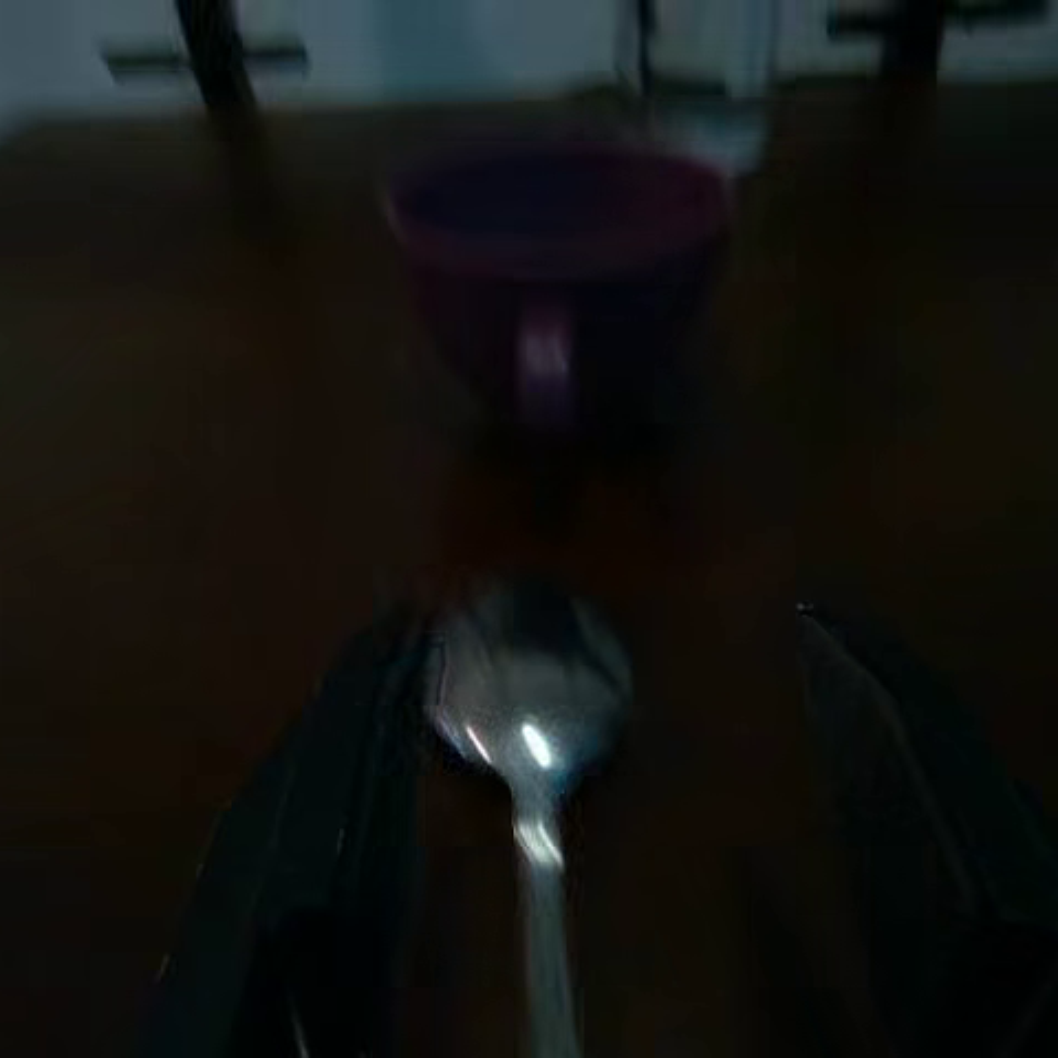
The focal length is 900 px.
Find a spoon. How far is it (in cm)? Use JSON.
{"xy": [530, 682], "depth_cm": 16.8}
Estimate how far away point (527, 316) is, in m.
0.202
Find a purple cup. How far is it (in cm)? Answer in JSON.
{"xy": [574, 309], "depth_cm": 20.0}
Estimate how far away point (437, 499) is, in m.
0.232
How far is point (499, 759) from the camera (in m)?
0.160
